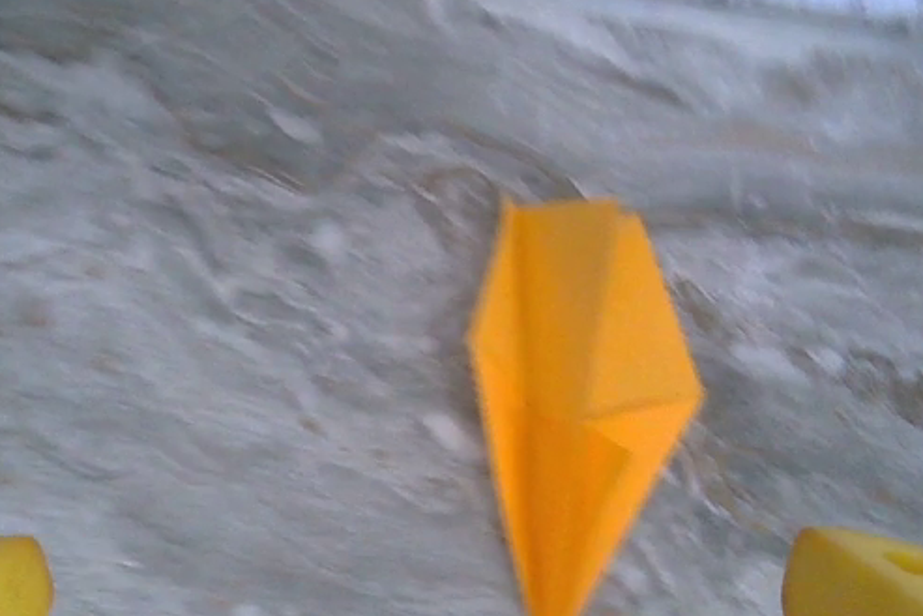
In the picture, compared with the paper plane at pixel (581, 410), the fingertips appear lower.
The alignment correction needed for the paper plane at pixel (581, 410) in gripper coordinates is 69 mm to the right and 98 mm down.
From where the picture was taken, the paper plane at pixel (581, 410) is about 299 mm away.
